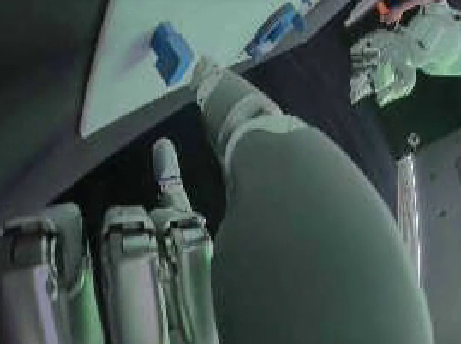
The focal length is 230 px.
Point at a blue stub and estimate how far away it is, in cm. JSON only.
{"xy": [173, 55], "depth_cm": 12.1}
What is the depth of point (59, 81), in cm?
10.2
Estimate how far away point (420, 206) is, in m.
1.897
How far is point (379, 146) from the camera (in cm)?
211.6
